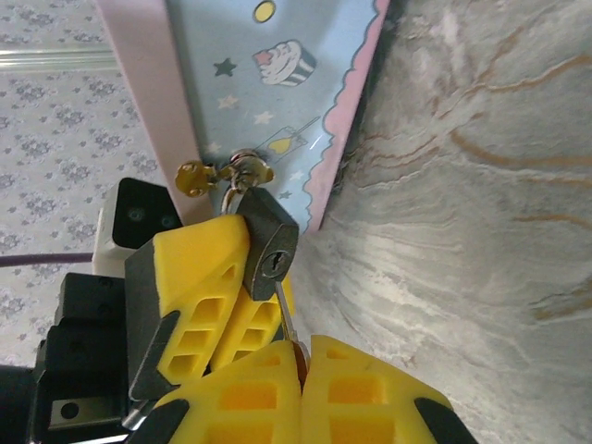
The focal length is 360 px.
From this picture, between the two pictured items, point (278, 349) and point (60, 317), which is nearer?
point (278, 349)

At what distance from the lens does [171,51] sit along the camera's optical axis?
9.6 cm

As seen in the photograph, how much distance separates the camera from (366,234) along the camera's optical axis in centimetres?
16.2

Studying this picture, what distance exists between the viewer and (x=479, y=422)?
0.350ft

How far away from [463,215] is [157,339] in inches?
4.09

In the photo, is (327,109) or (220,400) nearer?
(220,400)

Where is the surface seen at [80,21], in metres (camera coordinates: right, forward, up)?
(-0.405, 0.666, 0.374)

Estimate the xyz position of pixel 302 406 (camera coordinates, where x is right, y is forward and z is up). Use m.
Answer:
(0.001, 0.062, -0.032)

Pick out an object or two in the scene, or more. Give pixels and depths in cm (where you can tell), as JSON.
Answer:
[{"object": "brass hasp", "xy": [199, 176], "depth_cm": 13.9}, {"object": "key", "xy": [289, 319]}, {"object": "padlock", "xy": [269, 243], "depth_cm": 12.0}]

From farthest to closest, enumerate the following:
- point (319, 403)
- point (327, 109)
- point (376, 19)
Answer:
point (327, 109), point (376, 19), point (319, 403)

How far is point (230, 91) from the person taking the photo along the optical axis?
4.49 inches

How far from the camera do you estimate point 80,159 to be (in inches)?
27.86

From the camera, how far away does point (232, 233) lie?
12.8 cm

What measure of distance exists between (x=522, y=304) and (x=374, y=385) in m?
0.043

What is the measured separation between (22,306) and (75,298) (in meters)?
0.633

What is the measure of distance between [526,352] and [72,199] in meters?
0.781

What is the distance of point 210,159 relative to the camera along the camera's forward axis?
0.138 m

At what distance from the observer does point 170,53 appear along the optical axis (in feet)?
0.316
